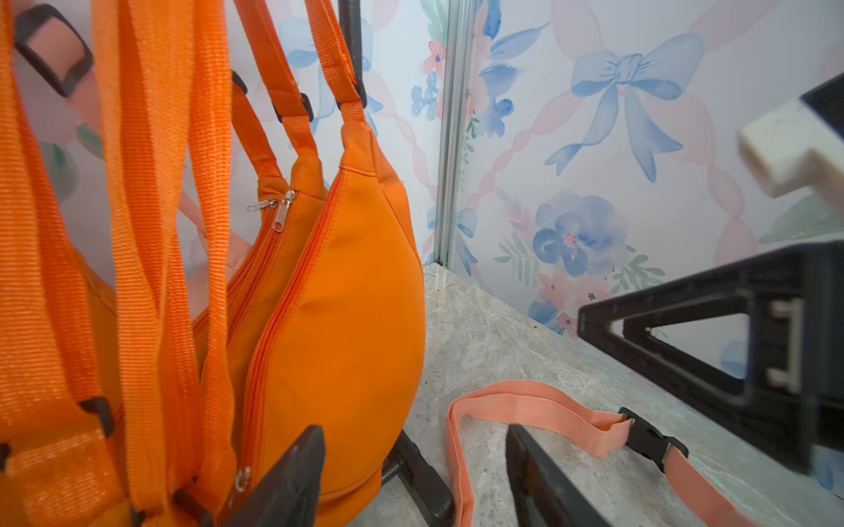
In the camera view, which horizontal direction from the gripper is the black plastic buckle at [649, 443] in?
right

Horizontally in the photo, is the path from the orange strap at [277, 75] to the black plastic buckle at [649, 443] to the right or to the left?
right

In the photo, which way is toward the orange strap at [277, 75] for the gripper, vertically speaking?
up

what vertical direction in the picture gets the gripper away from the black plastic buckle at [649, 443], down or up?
up

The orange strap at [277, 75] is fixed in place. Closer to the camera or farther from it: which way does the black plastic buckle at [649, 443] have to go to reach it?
closer

